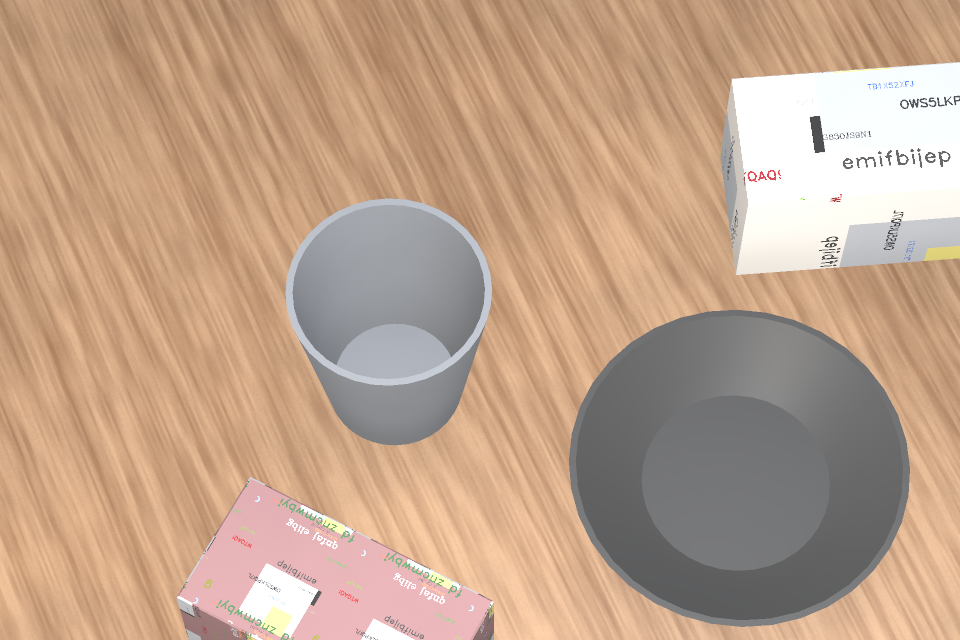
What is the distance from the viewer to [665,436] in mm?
1324

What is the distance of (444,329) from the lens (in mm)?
1332

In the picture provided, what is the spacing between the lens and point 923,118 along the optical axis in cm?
131.0

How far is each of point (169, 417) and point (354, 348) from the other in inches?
3.49

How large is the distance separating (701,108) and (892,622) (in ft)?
0.869

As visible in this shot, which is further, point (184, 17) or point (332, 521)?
point (184, 17)

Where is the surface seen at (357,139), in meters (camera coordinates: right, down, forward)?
(-0.057, -0.084, 1.391)

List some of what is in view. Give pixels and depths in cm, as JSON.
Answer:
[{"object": "cup", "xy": [390, 315], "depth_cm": 134.1}]

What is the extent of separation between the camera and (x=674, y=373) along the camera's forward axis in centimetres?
132.8

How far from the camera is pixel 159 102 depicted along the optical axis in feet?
4.591

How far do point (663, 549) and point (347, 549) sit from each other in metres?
0.152

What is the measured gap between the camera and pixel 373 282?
131.6 cm

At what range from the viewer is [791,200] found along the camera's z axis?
1295mm

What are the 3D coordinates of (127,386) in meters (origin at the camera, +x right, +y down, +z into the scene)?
(-0.159, 0.030, 1.339)

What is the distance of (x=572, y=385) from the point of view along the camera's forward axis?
133.9 centimetres

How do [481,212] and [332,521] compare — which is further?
[481,212]

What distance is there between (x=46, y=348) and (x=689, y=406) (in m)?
0.292

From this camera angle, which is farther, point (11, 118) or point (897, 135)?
point (11, 118)
